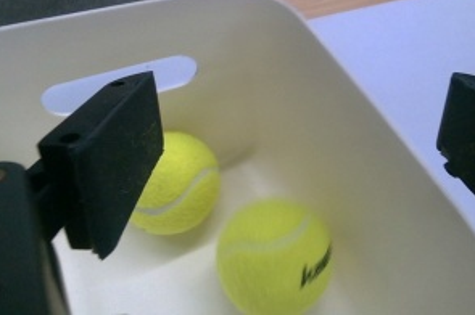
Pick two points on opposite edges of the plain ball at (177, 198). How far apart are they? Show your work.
Physical size ~ 6.2 cm
Edges: (164, 233), (201, 141)
Size in the image = sqrt((201 - 164)**2 + (233 - 141)**2) = 99 px
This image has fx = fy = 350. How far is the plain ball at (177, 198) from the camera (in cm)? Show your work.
Distance from the camera = focal length * physical size / size in the image = 350 * 6.2 / 99 = 21.9 cm
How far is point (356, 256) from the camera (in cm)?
19.7
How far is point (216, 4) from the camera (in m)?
0.185
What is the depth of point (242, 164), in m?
0.279
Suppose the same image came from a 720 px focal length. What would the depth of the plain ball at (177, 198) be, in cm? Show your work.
Distance from the camera = focal length * physical size / size in the image = 720 * 6.2 / 99 = 45.1 cm
